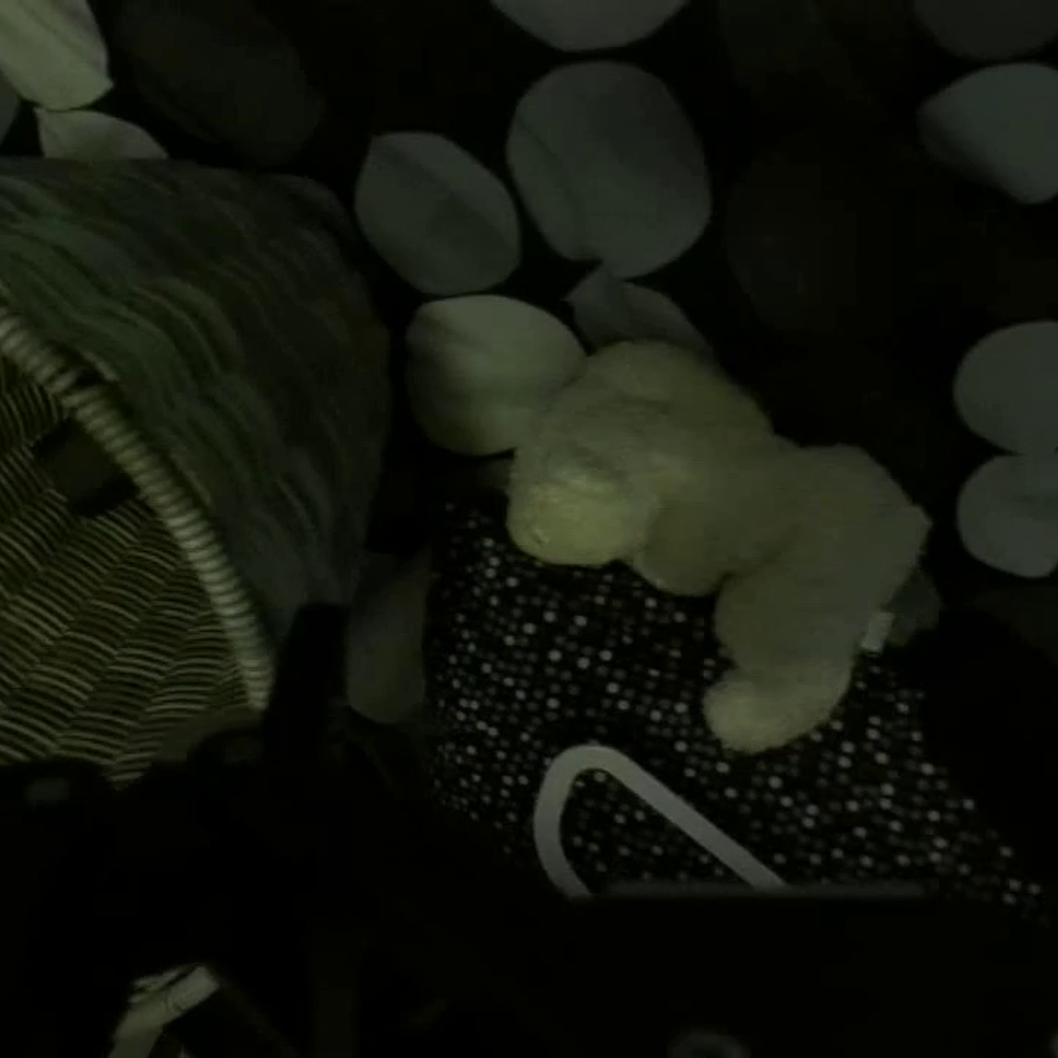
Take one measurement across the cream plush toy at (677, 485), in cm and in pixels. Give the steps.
Physical size ≈ 15.4 cm
Opposite edges: (570, 383), (856, 657)
Size in the image = √((856 − 570)² + (657 − 383)²) = 396 px
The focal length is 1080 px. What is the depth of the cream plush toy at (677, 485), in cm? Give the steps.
Depth = focal length × physical size ÷ size in the image = 1080 × 15.4 ÷ 396 = 42.0 cm
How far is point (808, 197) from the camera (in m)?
0.396
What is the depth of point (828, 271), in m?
0.407
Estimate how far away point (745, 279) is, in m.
0.414
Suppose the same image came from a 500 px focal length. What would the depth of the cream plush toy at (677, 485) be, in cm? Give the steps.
Depth = focal length × physical size ÷ size in the image = 500 × 15.4 ÷ 396 = 19.4 cm
